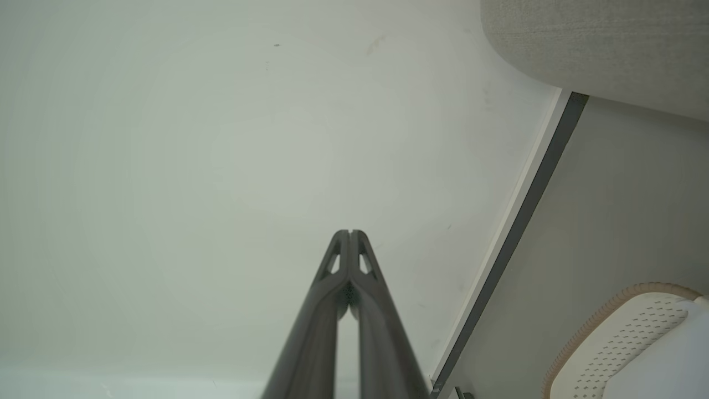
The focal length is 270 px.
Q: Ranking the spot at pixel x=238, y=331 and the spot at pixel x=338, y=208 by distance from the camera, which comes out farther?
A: spot at pixel x=238, y=331
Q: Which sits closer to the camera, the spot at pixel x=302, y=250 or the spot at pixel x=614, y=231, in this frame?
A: spot at pixel x=614, y=231
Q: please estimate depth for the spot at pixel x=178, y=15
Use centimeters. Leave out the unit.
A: 41.1
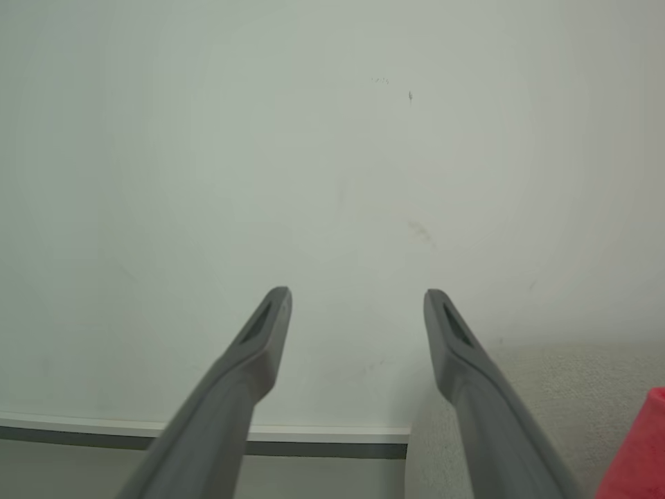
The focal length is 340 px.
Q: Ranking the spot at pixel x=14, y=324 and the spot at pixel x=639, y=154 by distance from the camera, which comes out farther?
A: spot at pixel x=14, y=324
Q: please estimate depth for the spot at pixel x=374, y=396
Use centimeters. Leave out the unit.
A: 55.3
